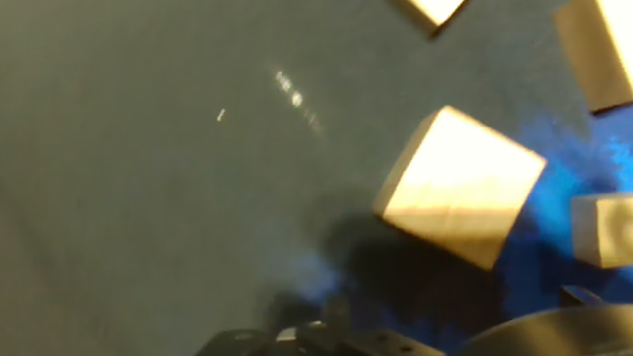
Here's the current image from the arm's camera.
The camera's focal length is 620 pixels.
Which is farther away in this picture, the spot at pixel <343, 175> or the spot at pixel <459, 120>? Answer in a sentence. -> The spot at pixel <343, 175> is further.
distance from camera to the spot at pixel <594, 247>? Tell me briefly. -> Around 26.8 centimeters.
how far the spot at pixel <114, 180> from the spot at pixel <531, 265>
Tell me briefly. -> Best guess: 19.8 centimeters.
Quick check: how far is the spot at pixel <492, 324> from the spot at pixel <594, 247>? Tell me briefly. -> 6.0 centimeters
